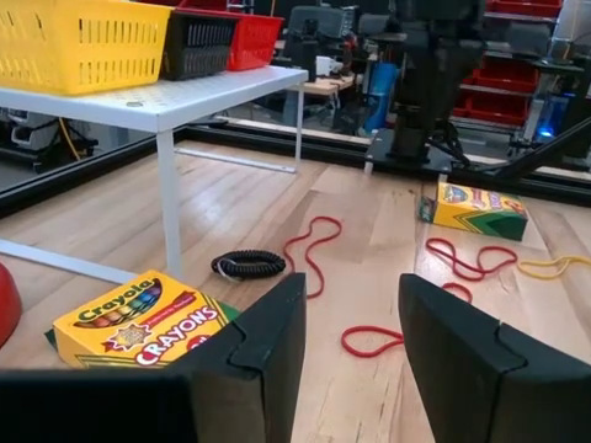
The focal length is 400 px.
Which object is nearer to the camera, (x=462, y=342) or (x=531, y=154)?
(x=462, y=342)

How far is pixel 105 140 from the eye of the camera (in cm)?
290.5

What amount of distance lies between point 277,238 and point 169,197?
144mm

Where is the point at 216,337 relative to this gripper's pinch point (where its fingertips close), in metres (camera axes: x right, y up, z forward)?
(-0.030, -0.001, -0.038)

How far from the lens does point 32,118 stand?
2.455 metres

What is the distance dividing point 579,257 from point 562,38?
374.0 cm

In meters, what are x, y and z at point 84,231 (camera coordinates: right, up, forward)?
(-0.198, -0.010, 0.384)

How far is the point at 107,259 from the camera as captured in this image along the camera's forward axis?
0.346 metres

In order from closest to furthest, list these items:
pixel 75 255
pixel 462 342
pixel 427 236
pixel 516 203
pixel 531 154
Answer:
pixel 462 342, pixel 75 255, pixel 427 236, pixel 516 203, pixel 531 154

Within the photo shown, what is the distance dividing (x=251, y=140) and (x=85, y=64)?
0.393m

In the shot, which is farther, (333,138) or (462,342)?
(333,138)

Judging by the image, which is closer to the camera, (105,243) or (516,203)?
(105,243)

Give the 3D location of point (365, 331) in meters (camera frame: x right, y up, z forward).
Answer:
(0.050, -0.078, 0.280)

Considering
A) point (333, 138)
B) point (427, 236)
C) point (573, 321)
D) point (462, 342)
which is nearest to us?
point (462, 342)

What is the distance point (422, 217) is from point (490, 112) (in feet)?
11.824

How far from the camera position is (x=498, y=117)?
3.489m

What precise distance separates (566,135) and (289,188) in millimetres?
375

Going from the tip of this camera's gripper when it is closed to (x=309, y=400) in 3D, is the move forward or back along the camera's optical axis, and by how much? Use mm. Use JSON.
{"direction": "forward", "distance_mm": 117}

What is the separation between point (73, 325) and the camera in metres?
0.234

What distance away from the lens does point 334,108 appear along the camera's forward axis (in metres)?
2.465

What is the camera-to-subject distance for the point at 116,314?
244 mm

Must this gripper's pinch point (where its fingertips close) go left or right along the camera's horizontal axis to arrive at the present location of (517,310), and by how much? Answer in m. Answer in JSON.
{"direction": "right", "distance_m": 0.163}

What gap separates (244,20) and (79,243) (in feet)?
0.890

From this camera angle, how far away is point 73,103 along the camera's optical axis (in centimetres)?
25.4

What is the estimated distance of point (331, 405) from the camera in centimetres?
22.4

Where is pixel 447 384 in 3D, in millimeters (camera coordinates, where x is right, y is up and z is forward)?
(29, -31, 74)

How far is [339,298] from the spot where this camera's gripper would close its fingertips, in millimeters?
209
